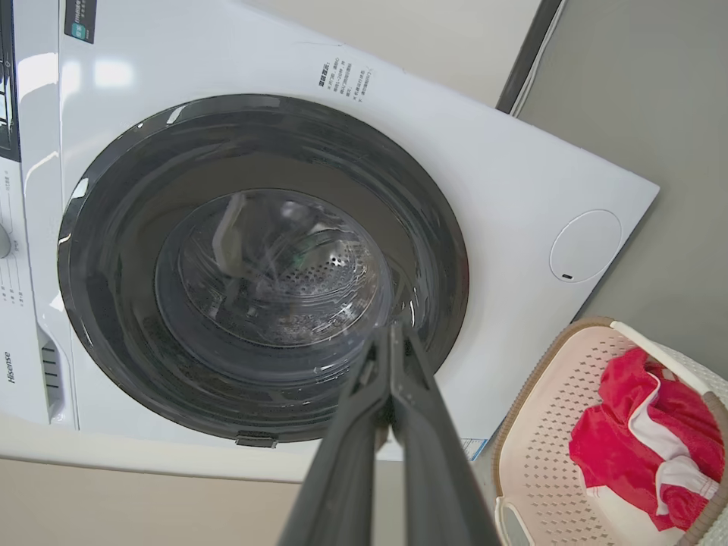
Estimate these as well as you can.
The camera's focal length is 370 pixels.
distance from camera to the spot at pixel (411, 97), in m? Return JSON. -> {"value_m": 0.365}
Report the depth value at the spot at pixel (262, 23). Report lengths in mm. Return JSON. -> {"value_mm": 333}
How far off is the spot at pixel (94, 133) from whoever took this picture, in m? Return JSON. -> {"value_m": 0.372}
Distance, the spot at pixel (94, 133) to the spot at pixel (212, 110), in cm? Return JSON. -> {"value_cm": 12.5}
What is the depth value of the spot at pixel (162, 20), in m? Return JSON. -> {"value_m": 0.333}
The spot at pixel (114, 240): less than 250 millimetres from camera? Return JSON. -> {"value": false}
